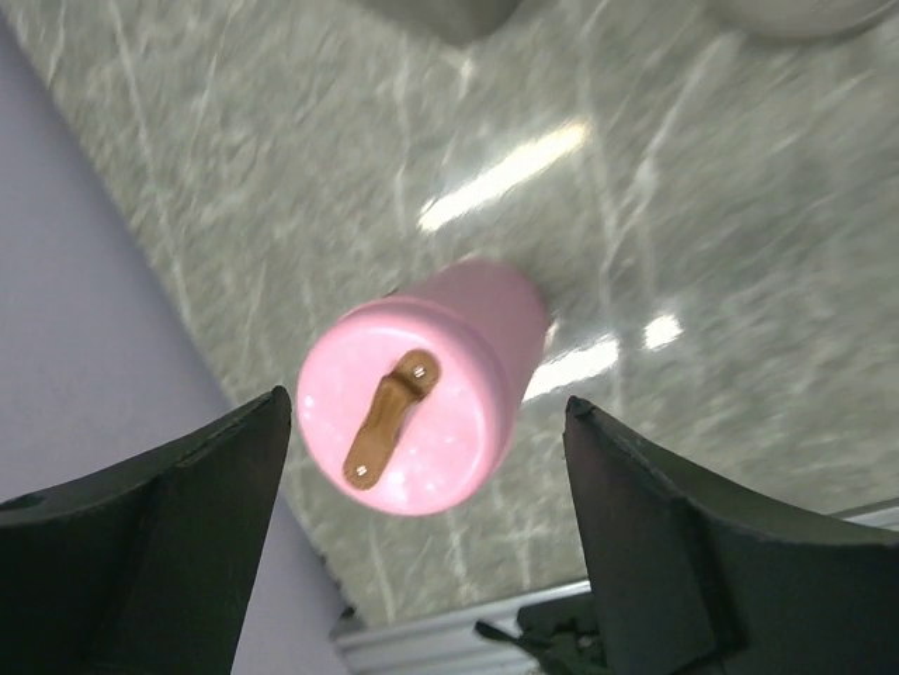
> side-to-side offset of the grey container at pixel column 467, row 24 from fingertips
Right by 1.4 centimetres
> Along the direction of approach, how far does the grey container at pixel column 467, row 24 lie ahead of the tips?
About 27.4 centimetres
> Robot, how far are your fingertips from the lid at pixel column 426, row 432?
About 11.2 centimetres
